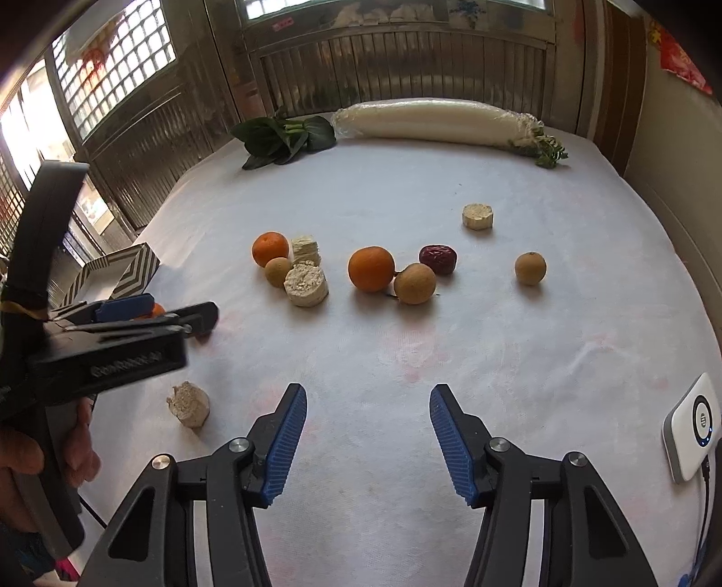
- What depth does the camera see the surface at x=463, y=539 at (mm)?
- 103 mm
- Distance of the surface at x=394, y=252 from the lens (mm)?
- 218 mm
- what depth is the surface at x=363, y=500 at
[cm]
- 12 cm
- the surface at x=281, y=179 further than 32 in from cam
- No
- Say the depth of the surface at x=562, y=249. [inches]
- 8 in
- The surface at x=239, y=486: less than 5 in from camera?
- Yes
